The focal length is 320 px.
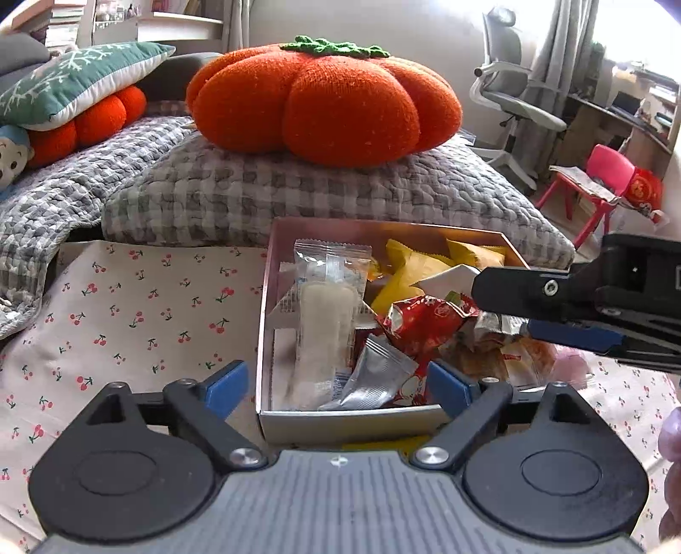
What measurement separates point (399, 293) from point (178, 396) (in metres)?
0.181

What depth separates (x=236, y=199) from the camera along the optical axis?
0.999ft

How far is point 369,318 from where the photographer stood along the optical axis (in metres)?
0.219

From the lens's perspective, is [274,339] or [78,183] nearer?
[274,339]

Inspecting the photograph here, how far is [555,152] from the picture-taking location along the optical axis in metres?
1.636

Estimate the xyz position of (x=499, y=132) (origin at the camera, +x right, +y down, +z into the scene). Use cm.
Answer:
(118.9, -114.9, 189.7)

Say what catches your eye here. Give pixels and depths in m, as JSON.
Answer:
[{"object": "shallow pink box", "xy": [265, 298], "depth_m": 0.213}, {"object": "red packet", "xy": [426, 320], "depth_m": 0.188}, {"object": "orange pumpkin cushion", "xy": [328, 94], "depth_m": 0.256}, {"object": "grey checked quilt", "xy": [341, 192], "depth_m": 0.326}, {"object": "silver sachet", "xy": [375, 375], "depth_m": 0.173}, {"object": "office chair", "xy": [511, 98], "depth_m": 1.266}]

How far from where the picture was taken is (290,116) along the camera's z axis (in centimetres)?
26.6

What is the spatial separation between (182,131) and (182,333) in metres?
0.481

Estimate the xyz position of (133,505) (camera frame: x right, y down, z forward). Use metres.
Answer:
(-0.037, 0.039, 0.038)

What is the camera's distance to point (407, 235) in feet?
1.027

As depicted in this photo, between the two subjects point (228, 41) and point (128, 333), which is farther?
point (228, 41)

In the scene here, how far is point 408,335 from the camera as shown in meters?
0.190

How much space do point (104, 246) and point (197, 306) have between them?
15.5 centimetres

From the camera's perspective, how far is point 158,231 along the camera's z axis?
29.7 cm

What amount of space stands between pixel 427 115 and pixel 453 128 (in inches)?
1.94

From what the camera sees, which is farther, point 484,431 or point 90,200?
point 90,200

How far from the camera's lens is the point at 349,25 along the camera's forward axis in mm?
1459
